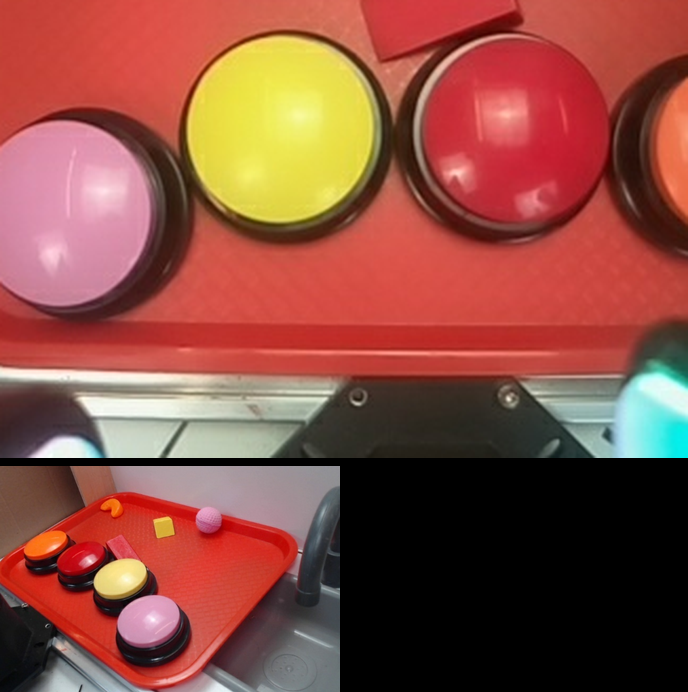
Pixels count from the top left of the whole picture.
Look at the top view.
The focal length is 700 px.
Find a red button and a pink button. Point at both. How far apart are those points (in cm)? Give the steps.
Red button: pixel (511, 132), depth ≈ 26.9 cm
Pink button: pixel (65, 214), depth ≈ 26.0 cm
Difference in the image plane ≈ 17.2 cm
Depth difference = 26.9 - 26.0 = 0.9 cm
Total distance = √(difference in the image plane² + depth difference²) = √(17.2² + 0.9²) = 17.2 cm
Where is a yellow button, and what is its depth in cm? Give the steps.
Position in the image: (284, 132)
Edge pixels: (233, 49), (341, 222)
Span in the image = √((341 - 233)² + (222 - 49)²) = 204 px
True span ≈ 7.9 cm
Distance = focal length · true span / span in the image = 700 · 7.9 / 204 = 27.1 cm
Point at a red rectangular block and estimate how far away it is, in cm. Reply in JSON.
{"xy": [440, 1], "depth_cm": 29.1}
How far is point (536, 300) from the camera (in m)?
0.297
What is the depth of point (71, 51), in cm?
30.5
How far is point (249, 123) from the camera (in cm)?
26.3
